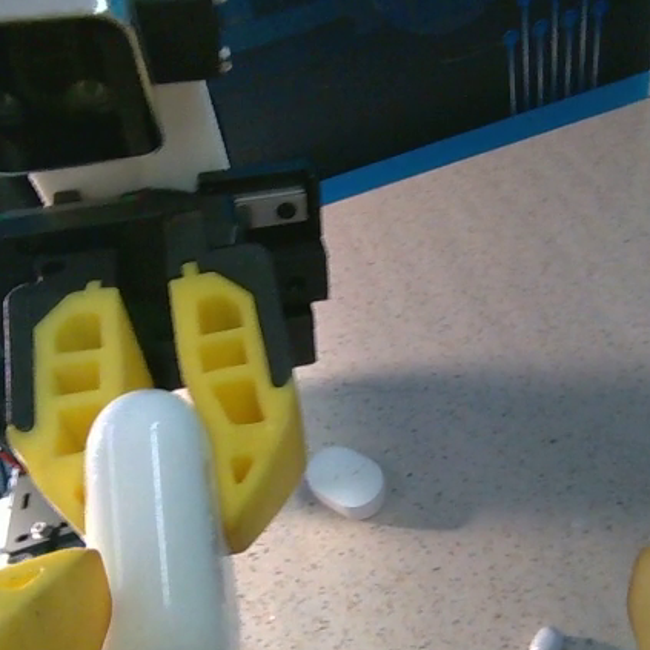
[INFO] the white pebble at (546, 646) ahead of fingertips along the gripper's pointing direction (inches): 6.2
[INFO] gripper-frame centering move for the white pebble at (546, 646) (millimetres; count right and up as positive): (101, -217)
